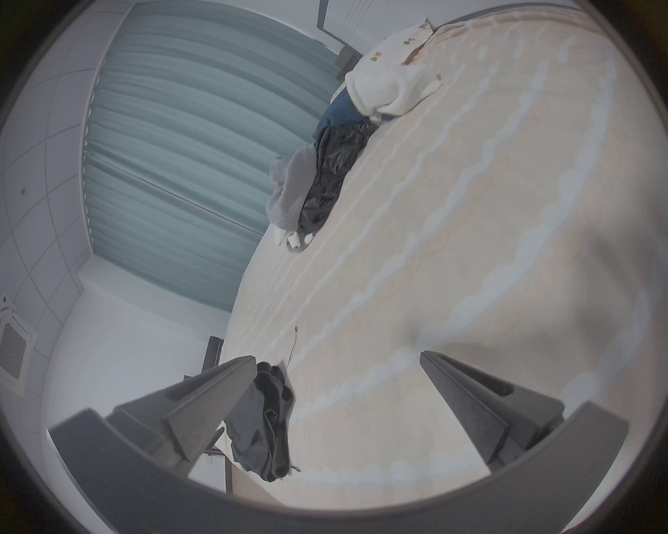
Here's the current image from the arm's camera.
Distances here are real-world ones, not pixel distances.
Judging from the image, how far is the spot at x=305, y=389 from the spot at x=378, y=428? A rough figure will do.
Approx. 12 cm.
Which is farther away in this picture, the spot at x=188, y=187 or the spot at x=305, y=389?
The spot at x=188, y=187.
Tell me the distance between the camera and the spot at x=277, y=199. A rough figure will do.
Approx. 34 cm.
